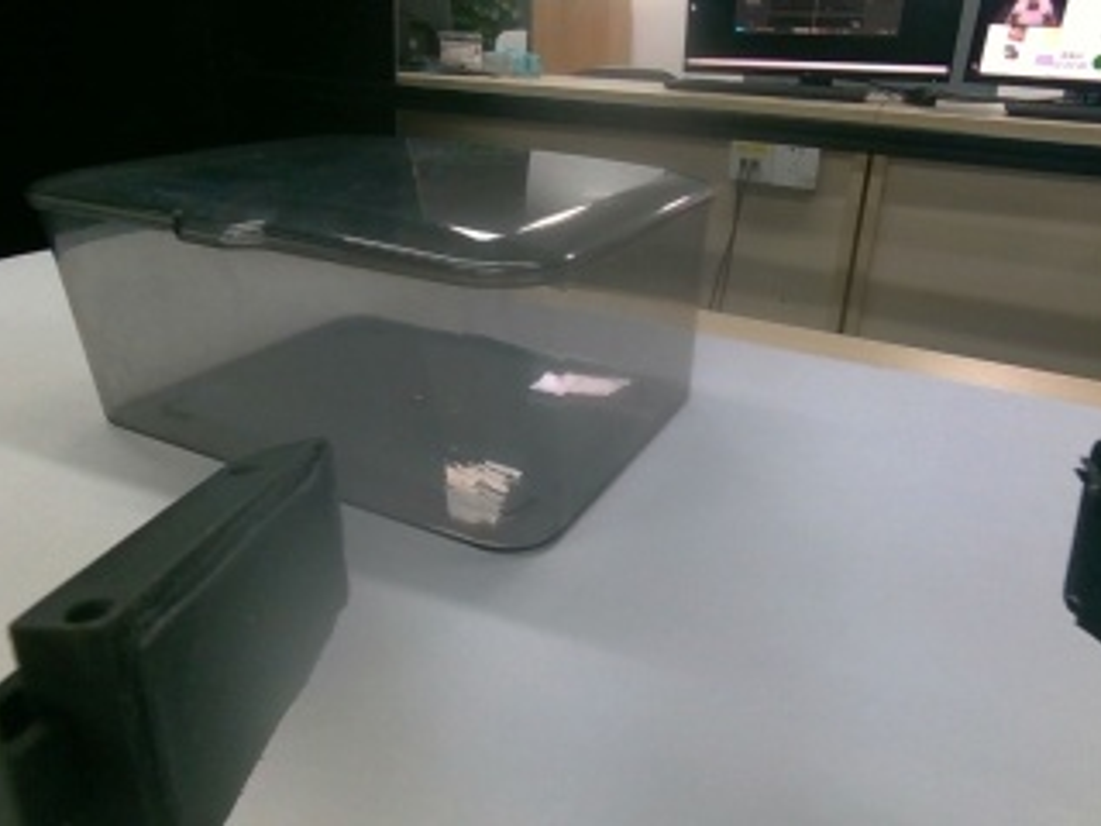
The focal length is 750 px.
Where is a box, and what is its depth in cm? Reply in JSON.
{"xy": [373, 318], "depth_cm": 23.0}
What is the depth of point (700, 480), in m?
0.301
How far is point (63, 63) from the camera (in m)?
1.189
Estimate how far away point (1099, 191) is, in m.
1.283
